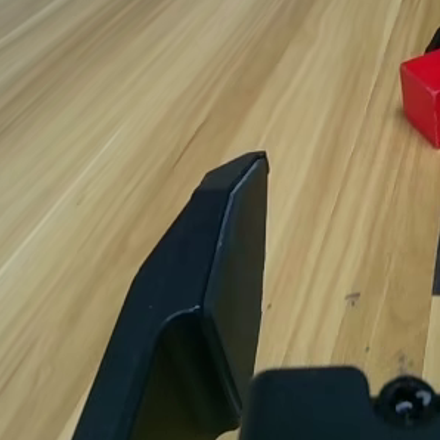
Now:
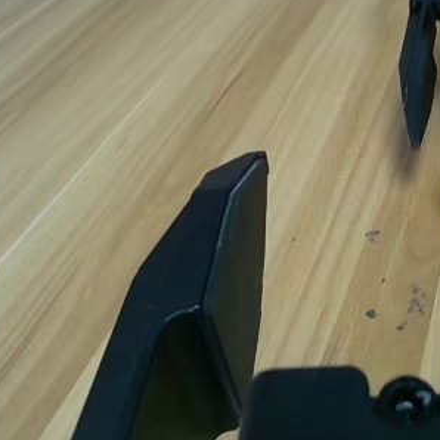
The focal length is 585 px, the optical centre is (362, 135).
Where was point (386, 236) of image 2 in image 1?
[367, 299]
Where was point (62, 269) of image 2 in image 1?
[14, 348]
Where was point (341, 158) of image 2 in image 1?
[315, 213]
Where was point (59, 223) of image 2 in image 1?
[10, 294]
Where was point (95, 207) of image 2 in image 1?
[50, 274]
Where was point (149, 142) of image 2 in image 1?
[109, 199]
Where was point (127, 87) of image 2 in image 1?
[83, 139]
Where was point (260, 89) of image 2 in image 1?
[226, 139]
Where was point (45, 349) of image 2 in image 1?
out of view
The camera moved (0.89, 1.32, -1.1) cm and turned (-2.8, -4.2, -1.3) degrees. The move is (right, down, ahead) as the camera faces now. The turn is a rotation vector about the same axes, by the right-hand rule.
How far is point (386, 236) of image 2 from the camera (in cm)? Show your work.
Match in image 1: (367, 299)
Lens distortion: small
Without the rotation = (367, 299) rotated by (2.8, 4.2, 1.3) degrees = (406, 270)
Parallax in y = 270 - 236 = 34 px
Pixels from centre = 270 - 135 = 135 px
Depth = (focal length * move down - pixels from centre * move ahead) / parallax = (585 * 1.32 - 135 * (-1.1)) / 34 = (772.2 - (-148.5)) / 34 = 920.7 / 34 = 27.1 cm
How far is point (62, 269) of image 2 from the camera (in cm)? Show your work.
Match in image 1: (14, 348)
Lens distortion: too large to triangulate
Depth ≈ 28.2 cm
